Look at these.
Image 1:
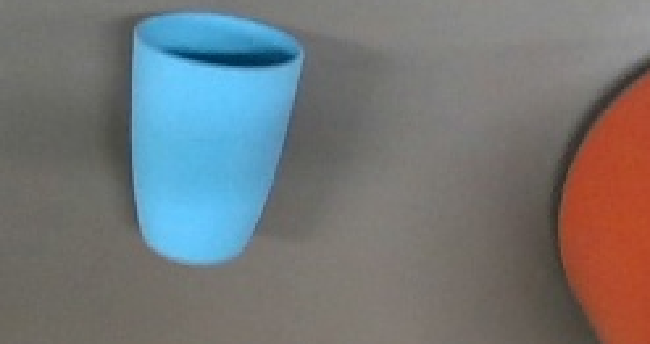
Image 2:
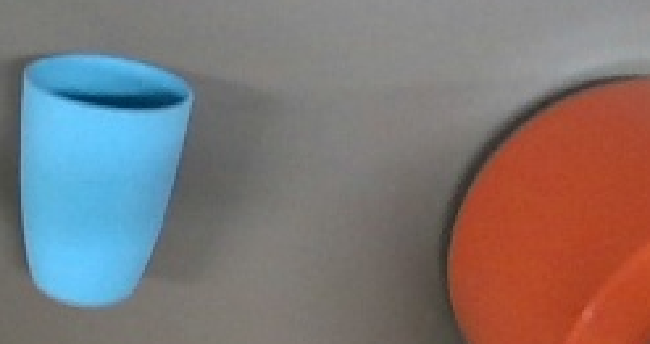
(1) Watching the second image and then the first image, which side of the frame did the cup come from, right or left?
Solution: left
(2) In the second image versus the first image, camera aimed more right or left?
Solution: right
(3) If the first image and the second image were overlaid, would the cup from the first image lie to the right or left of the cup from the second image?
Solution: right
